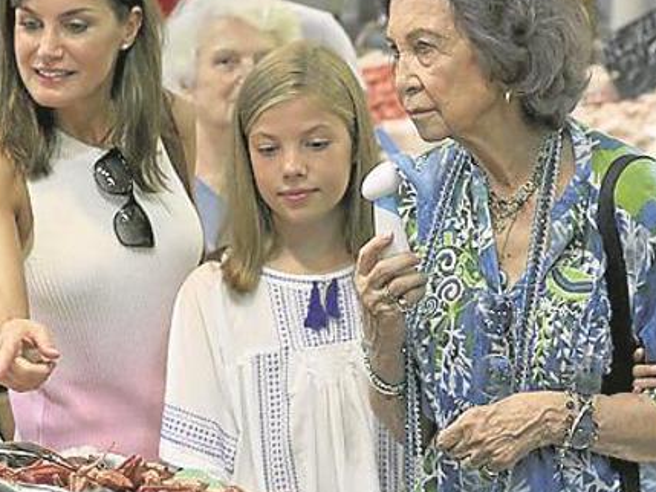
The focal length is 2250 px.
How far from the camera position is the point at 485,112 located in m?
2.93

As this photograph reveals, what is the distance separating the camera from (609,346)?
296 centimetres

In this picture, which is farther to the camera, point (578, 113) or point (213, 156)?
point (578, 113)

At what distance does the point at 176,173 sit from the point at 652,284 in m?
1.13

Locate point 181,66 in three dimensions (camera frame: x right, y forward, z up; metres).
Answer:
(-0.31, 4.82, 0.38)

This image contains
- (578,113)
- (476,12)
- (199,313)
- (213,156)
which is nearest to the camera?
(476,12)

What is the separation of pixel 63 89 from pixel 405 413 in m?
0.82

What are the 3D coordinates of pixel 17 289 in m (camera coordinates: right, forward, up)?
(-0.47, 3.40, -0.07)

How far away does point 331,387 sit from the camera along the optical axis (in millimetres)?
3341

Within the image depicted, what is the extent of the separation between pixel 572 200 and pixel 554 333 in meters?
0.18

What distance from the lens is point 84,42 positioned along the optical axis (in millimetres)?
3571

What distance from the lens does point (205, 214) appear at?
14.3ft

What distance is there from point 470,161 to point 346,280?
0.44m

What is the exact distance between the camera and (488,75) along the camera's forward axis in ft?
9.54

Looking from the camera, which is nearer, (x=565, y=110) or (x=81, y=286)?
(x=565, y=110)

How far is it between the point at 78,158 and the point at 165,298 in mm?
264

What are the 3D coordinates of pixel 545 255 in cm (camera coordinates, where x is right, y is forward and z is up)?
(28, 294, -1)

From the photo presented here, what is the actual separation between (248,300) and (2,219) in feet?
1.34

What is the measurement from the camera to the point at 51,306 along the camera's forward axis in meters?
3.55

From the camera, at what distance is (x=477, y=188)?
3.03 m

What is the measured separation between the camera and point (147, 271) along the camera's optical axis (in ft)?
11.8

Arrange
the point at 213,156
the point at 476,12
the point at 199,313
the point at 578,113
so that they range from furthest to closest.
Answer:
the point at 578,113 → the point at 213,156 → the point at 199,313 → the point at 476,12
